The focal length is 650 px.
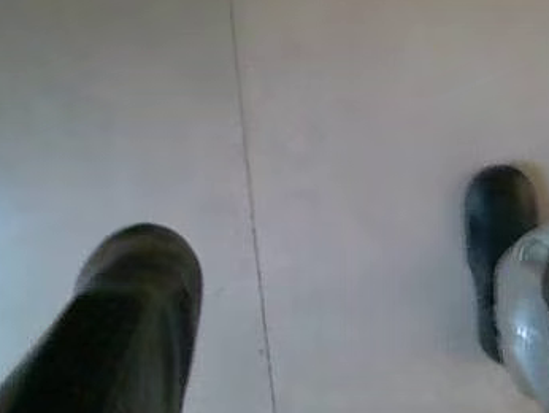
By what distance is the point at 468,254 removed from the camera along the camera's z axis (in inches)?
24.23

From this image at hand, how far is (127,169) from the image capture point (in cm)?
66.5

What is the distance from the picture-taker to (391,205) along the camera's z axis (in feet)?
2.093

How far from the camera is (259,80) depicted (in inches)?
24.80

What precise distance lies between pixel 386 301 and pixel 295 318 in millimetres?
96

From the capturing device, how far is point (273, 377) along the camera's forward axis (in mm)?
679

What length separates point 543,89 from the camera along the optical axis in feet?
1.953

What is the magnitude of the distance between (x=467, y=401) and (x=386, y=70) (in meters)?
0.348

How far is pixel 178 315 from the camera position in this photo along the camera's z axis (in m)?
0.089

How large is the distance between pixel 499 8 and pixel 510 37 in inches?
1.12

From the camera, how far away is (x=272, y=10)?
0.616 meters

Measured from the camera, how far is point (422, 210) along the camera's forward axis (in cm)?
63.7

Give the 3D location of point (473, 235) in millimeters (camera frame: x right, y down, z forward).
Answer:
(191, 28, 599)

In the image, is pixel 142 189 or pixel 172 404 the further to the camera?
pixel 142 189

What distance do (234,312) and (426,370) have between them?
0.686ft

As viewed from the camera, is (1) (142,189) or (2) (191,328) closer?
(2) (191,328)

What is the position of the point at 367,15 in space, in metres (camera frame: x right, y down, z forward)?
(0.088, -0.180, 0.600)

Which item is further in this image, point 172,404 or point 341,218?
point 341,218

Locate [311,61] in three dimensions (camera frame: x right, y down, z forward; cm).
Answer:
(3.6, -13.9, 61.7)

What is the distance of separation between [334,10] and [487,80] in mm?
161

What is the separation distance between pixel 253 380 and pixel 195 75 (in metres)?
0.319
